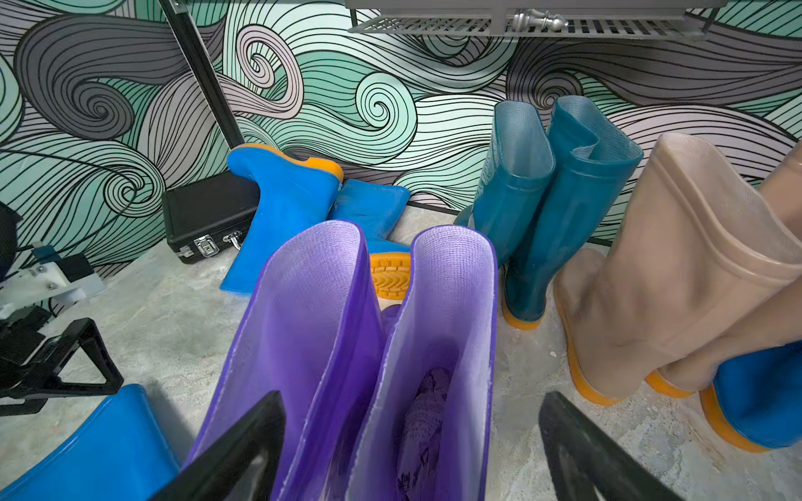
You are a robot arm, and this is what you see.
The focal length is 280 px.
Euclidean distance to the dark teal boot @ (519, 162) from fingertips (cm)	22.5
